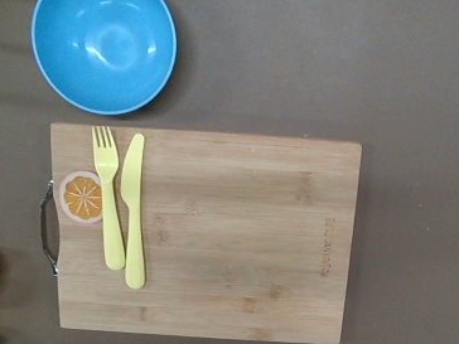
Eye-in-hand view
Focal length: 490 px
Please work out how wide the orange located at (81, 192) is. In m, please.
Close to 0.044 meters.

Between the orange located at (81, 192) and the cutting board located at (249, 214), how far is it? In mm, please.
181 millimeters or so.

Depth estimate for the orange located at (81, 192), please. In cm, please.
The camera is 52.2 centimeters from the orange located at (81, 192).

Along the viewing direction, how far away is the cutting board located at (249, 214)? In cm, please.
Around 53.3 centimeters.

